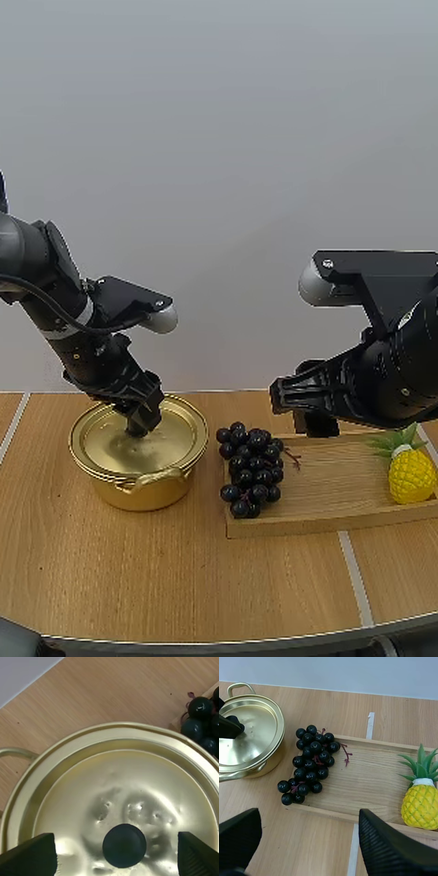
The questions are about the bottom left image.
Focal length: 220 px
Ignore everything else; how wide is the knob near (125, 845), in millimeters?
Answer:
approx. 28 millimeters
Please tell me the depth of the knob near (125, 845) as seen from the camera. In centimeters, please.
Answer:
approx. 13.6 centimeters
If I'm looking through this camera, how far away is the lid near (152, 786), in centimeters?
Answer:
approx. 15.1 centimeters
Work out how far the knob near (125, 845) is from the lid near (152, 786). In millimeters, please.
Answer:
approx. 45 millimeters
